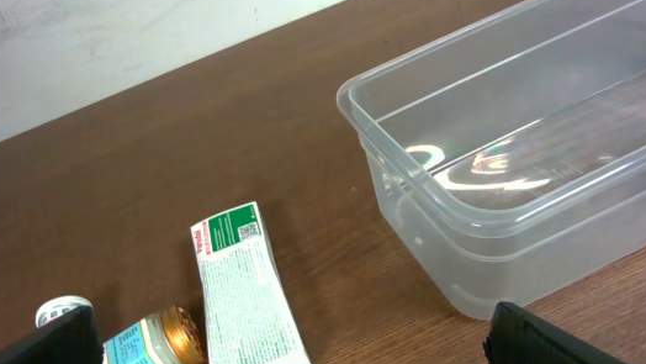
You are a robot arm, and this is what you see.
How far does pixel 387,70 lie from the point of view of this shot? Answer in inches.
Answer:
Approximately 9 in.
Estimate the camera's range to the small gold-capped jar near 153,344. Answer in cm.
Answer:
Approximately 20 cm.
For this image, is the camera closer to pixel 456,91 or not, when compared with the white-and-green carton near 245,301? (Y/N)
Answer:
N.
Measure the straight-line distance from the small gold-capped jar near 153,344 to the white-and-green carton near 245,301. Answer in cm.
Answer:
Approximately 5 cm.
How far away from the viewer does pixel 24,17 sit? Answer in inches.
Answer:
Approximately 18 in.
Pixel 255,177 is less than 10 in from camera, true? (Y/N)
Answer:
N.
